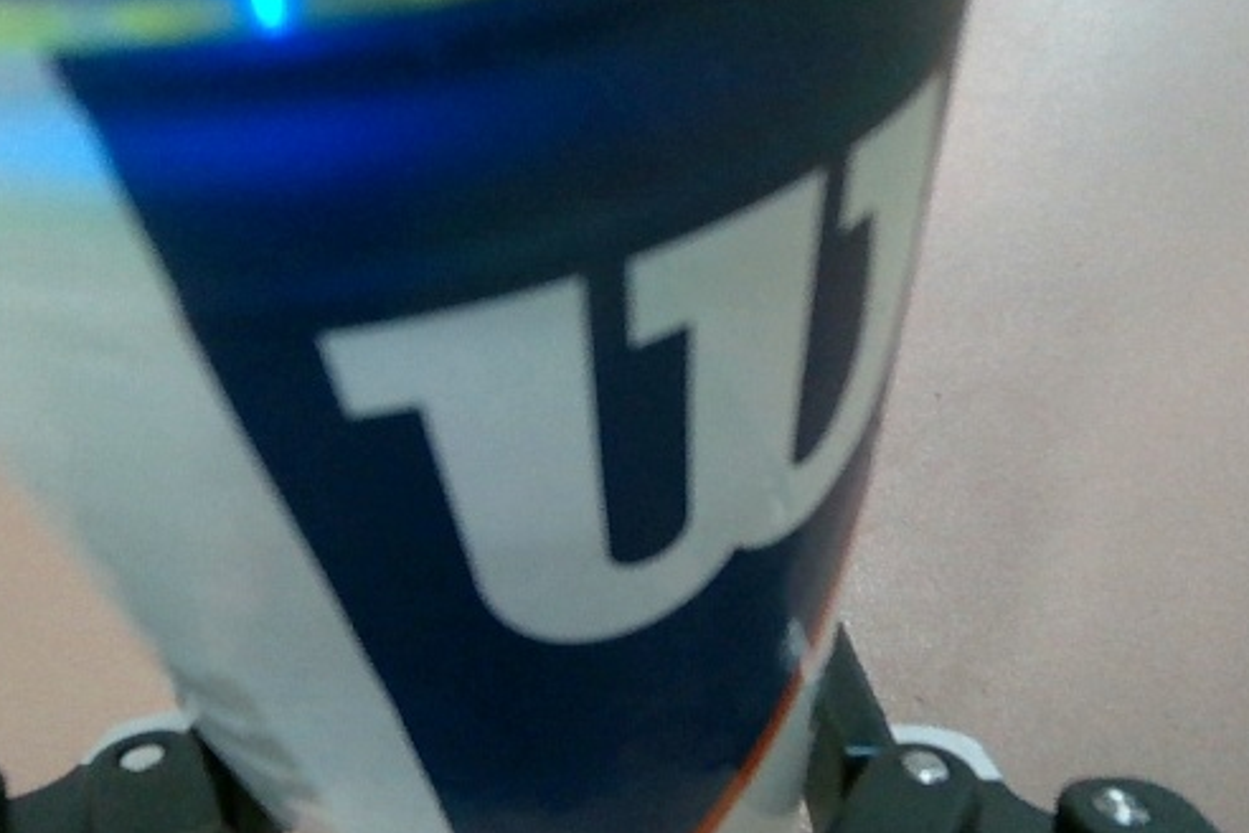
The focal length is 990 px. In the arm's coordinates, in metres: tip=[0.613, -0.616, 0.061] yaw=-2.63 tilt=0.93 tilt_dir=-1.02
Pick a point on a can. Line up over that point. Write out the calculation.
Can: pixel (564, 366)
Spot straight below the gripper: (563, 695)
Gap right in the picture ≈ 0.015 m
Gap up in the picture ≈ -0.041 m (measured in the arm's xy plane; from this camera angle, the point appears above the landing spot)
Picture right, in the arm's axes = (cos(yaw), sin(yaw)) = (cos(-2.63), sin(-2.63)) = (-0.872, -0.490)
Picture up, in the arm's axes = (-sin(yaw), cos(yaw)) = (0.490, -0.872)
Move = gap right * picture right + gap up * picture up = 0.015 * (-0.872, -0.490) + (-0.041) * (0.490, -0.872) = (-0.033, 0.028) m
New position = tip + move = (0.613, -0.616) + (-0.033, 0.028) = (0.580, -0.588) m
Length of the move = sqrt((-0.033)^2 + 0.028^2) = 0.043 m
Lined up already (within 0.02 m)? 0.043 >= 0.02, so no
